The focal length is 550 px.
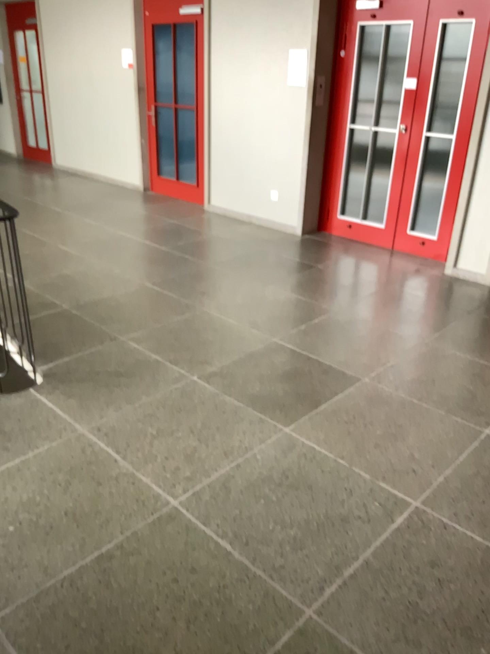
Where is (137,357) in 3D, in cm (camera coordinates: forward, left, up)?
(320, 62, -22)

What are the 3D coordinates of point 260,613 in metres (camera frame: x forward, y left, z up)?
(1.73, -0.05, -0.92)

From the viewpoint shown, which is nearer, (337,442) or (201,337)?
(337,442)

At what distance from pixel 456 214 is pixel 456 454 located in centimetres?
274

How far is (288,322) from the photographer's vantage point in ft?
12.2

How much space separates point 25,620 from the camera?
1682 mm

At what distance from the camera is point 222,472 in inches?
92.1

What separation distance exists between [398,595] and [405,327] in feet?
7.14

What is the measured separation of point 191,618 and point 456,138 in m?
4.19

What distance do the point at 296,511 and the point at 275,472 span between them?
0.77 ft

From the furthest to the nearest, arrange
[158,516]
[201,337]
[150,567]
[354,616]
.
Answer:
[201,337]
[158,516]
[150,567]
[354,616]

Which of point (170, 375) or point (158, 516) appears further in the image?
point (170, 375)

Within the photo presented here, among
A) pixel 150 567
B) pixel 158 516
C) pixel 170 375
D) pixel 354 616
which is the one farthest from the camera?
pixel 170 375

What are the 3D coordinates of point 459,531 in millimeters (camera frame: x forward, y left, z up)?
(2059, -807, -792)

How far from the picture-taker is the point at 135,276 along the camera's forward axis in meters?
4.42

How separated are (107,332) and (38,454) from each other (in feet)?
3.91

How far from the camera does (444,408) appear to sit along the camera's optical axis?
282cm

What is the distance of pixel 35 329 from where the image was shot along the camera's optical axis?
3.49 metres

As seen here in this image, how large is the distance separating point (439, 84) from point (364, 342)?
8.85ft

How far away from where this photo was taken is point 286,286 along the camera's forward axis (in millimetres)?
4344

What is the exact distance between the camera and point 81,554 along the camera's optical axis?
192cm

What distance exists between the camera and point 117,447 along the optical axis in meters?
2.47
